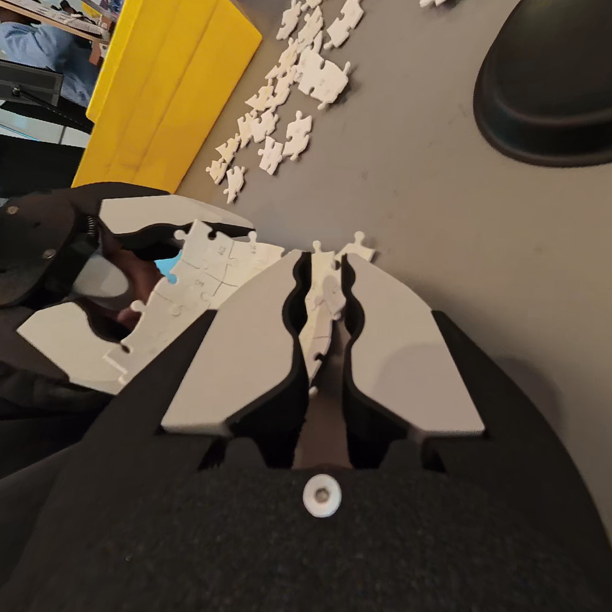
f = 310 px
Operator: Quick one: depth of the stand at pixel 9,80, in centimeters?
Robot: 131.0cm.
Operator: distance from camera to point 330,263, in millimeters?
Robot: 177mm.
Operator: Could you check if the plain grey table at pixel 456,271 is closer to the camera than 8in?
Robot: Yes.
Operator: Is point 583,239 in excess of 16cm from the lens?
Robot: No.
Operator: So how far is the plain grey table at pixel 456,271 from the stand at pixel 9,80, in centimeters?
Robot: 199.8cm.
